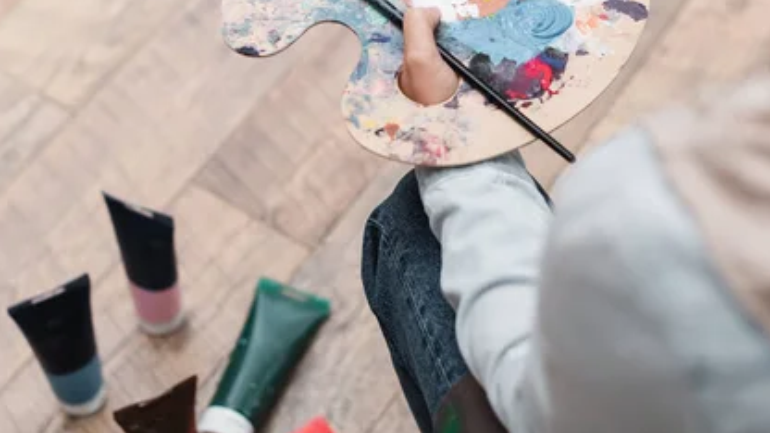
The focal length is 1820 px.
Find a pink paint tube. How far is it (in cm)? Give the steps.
Pixel: (149, 265)
Edges: (130, 204), (167, 334)
Size in pixels = √((167 − 130)² + (334 − 204)²) = 135 px
Physical size ≈ 11.5 cm
Distance = focal length × physical size / size in pixels = 1820 × 11.5 / 135 = 155.0 cm
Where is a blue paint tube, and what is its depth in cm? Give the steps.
Pixel: (65, 345)
Edges: (49, 291), (86, 413)
Size in pixels = √((86 − 49)² + (413 − 291)²) = 127 px
Physical size ≈ 10.5 cm
Distance = focal length × physical size / size in pixels = 1820 × 10.5 / 127 = 150.5 cm
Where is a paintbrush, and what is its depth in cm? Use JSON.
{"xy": [397, 21], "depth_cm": 129.6}
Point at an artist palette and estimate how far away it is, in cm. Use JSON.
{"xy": [478, 2], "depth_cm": 130.8}
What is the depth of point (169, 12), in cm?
183.4
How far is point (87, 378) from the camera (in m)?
1.558
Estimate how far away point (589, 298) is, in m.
0.937
